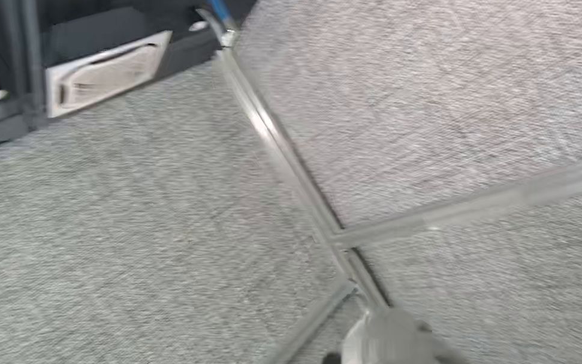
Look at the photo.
| depth reading for the cloth near (397, 357) | 8.7 cm |
| Euclidean distance the surface at (400, 182) to the surface at (251, 61) | 40.4 cm |
| the surface at (400, 182) observed depth | 71.3 cm |
| sensor-to-surface at (454, 160) distance | 60.0 cm |
| measured distance the cloth near (397, 357) to the surface at (454, 160) | 56.8 cm |
| the surface at (499, 43) depth value | 45.7 cm |
| the surface at (344, 243) depth beyond the surface at (412, 12) | 36.4 cm |
